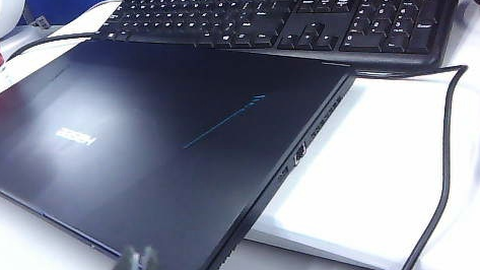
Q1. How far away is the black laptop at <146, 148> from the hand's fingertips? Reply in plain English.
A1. About 26.5 centimetres from the black laptop at <146, 148>.

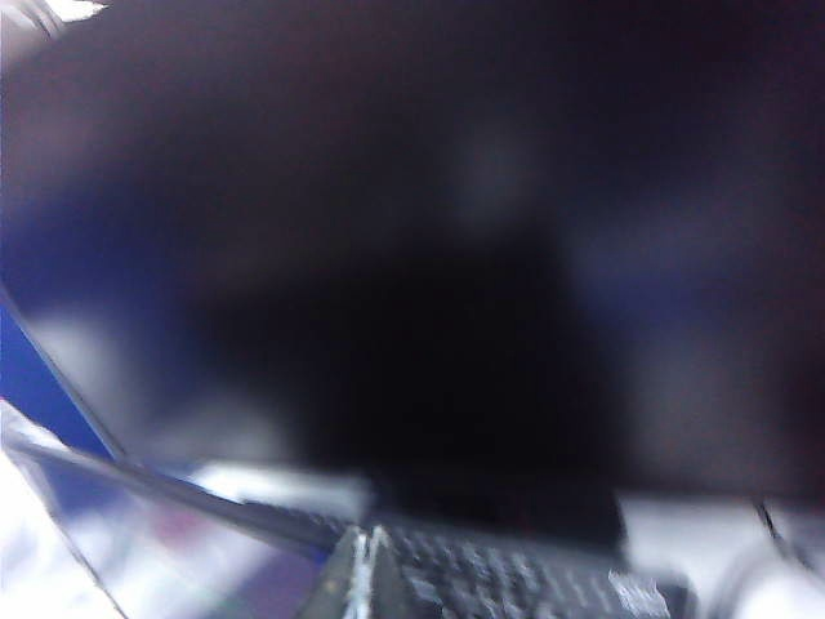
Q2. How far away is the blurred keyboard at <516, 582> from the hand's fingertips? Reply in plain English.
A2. About 35.3 centimetres from the blurred keyboard at <516, 582>.

